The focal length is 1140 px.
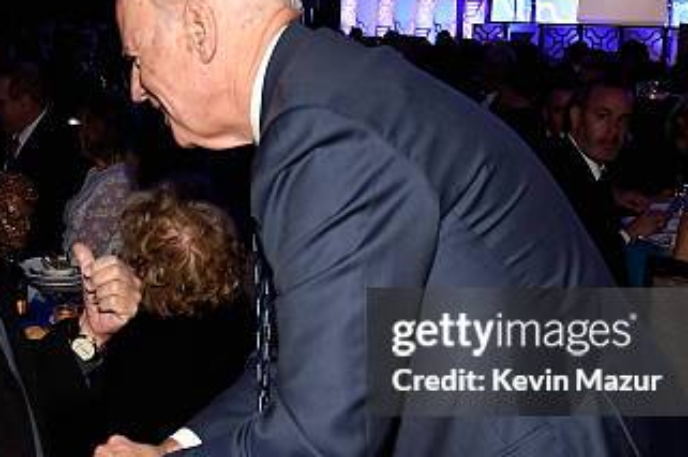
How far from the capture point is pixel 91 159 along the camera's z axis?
4988 mm

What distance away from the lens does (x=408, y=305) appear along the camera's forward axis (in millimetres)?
1580

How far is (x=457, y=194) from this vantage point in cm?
159

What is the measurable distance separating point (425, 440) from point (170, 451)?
52 cm

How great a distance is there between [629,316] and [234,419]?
72 cm

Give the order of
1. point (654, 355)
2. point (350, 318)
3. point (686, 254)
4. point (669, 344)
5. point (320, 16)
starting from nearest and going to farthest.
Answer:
point (350, 318) → point (654, 355) → point (669, 344) → point (686, 254) → point (320, 16)

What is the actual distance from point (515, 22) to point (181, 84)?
44.5ft

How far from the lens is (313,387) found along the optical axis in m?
1.55

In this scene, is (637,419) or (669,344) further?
(669,344)

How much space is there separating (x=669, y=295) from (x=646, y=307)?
0.34 ft

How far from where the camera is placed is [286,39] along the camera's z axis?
1676 mm

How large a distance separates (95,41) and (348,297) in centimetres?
1521

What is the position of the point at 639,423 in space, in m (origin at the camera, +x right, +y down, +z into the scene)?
(0.44, 0.29, 1.77)

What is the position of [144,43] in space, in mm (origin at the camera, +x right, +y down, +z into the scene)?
(-307, -284, 1730)

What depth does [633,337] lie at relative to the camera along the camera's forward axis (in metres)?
1.85

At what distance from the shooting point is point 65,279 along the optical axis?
4.13 m

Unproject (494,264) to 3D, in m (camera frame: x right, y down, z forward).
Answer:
(0.21, 0.05, 1.62)

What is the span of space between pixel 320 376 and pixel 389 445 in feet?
0.64

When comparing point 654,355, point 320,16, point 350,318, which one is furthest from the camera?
point 320,16

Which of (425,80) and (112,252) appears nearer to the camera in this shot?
(425,80)

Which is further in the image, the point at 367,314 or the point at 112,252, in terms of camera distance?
the point at 112,252

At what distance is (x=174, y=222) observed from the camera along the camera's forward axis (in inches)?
114

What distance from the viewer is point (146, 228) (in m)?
2.88
